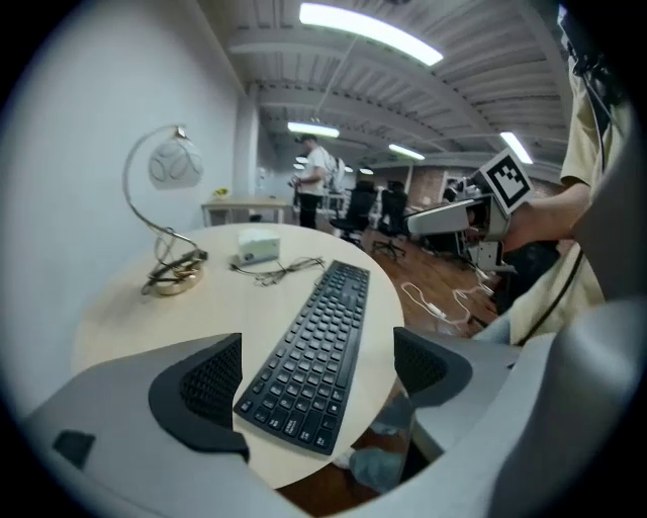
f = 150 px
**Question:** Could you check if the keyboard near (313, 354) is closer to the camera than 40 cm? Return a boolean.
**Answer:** true

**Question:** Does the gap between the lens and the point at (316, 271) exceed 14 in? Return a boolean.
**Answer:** true

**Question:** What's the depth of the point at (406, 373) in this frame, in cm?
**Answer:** About 8.5 cm.

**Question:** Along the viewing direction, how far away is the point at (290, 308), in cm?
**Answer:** It's about 31.1 cm away.

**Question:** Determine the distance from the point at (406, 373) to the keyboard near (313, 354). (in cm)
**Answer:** Just about 16.0 cm.

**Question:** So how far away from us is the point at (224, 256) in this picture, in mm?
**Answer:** I'd estimate 472 mm.

